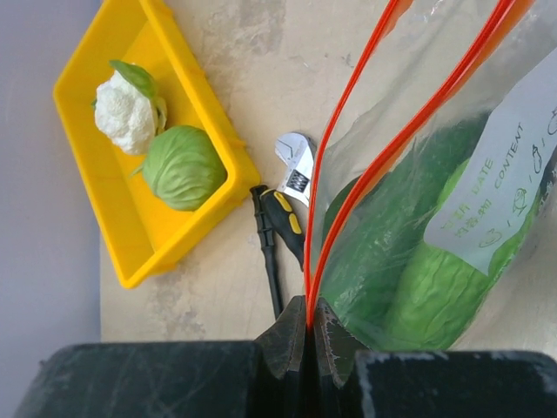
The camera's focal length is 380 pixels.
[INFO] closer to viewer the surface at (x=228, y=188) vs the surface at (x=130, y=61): surface at (x=228, y=188)
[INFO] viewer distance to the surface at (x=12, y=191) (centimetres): 59.8
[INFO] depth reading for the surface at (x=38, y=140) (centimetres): 62.9
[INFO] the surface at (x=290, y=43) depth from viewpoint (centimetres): 44.1
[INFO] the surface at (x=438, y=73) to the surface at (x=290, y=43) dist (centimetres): 18.1
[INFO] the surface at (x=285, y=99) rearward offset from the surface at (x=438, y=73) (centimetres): 10.3
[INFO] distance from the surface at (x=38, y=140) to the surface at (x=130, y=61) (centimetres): 19.0
